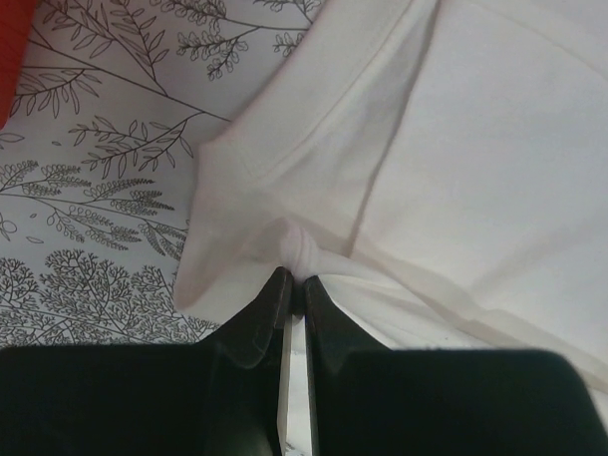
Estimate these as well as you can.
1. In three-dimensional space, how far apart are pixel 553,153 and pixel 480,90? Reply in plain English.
About 4.6 cm.
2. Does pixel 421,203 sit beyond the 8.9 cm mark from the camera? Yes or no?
yes
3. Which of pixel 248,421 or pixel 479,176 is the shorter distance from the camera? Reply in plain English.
It looks like pixel 248,421 is nearer.
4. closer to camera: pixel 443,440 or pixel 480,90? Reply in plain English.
pixel 443,440
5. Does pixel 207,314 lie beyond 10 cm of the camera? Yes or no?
yes
